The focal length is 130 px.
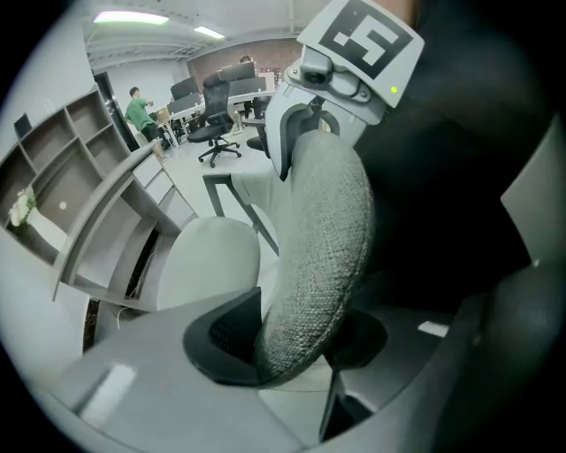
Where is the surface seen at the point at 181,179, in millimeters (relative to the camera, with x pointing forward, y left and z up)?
(1571, 1418, 649)

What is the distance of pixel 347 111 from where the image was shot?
100 millimetres

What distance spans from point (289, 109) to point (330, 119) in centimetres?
4.4

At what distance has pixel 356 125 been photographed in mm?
107

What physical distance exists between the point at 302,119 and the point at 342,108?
48mm

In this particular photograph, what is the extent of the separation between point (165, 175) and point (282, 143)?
3.352ft

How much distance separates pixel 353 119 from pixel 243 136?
2824 millimetres

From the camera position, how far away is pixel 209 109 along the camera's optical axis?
136.0 centimetres

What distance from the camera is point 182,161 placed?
1.915 m

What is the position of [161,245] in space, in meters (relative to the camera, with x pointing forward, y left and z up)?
(0.950, 1.084, -0.185)

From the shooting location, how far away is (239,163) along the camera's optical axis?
1.649 metres

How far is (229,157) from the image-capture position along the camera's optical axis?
1782mm

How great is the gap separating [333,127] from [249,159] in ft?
5.962

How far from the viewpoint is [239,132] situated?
2459 mm

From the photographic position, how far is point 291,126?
0.436 feet

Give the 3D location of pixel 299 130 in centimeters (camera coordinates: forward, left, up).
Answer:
(14.3, -2.1, 11.6)

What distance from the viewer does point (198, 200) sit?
1.280 metres

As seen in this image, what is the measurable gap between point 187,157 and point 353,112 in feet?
9.230
